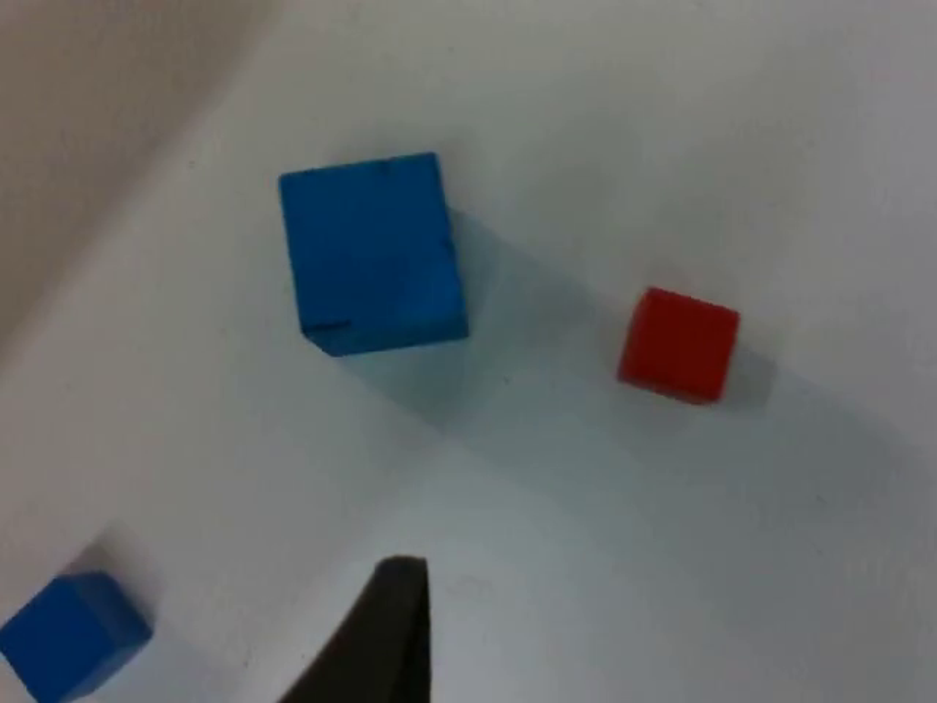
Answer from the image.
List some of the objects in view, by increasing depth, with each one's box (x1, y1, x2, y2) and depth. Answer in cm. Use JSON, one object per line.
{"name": "blue cube", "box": [280, 154, 468, 356], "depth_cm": 25.9}
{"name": "blue cube", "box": [0, 573, 152, 703], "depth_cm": 26.4}
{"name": "red cube", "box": [618, 287, 739, 403], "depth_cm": 27.9}

